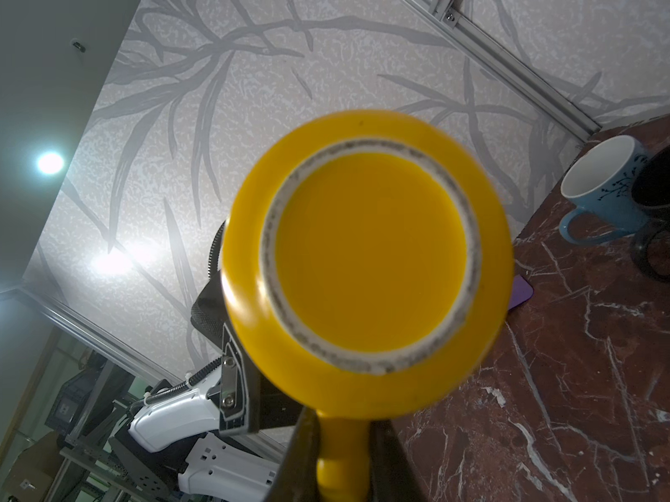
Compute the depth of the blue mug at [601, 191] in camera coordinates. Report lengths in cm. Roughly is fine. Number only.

32

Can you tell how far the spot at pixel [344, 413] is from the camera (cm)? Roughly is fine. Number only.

6

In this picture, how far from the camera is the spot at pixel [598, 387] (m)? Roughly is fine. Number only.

0.30

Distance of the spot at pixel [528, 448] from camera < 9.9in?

No.

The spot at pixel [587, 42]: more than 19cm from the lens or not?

Yes.

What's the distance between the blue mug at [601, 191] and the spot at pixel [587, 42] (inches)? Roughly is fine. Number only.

12

